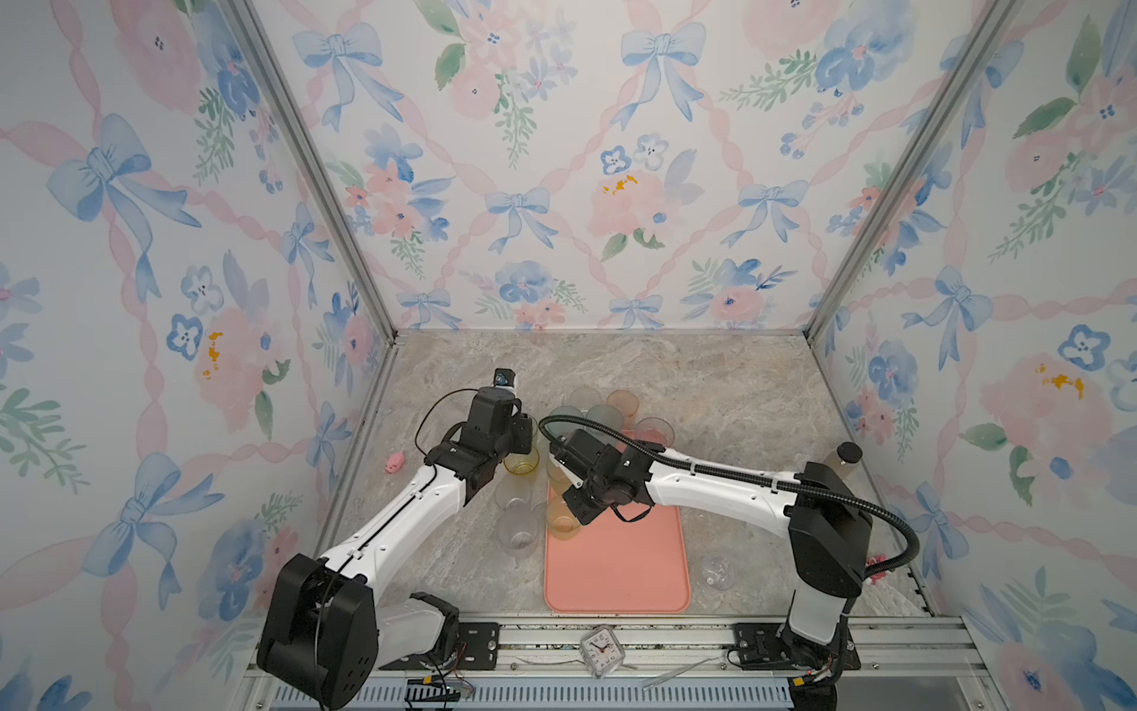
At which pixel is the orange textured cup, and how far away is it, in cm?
(623, 400), 103.7 cm
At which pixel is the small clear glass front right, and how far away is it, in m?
(718, 573), 0.822 m
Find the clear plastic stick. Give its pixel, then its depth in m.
(707, 660), 0.747 m
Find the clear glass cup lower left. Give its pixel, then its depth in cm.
(518, 529), 88.6 cm
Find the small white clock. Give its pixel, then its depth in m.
(602, 648), 0.736 m
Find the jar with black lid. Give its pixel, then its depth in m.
(850, 452), 0.898 m
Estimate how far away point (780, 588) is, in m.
0.824
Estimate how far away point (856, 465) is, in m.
0.897
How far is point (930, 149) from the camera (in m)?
0.868
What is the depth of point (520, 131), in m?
0.884
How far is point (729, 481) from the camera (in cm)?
52.3
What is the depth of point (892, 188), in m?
0.941
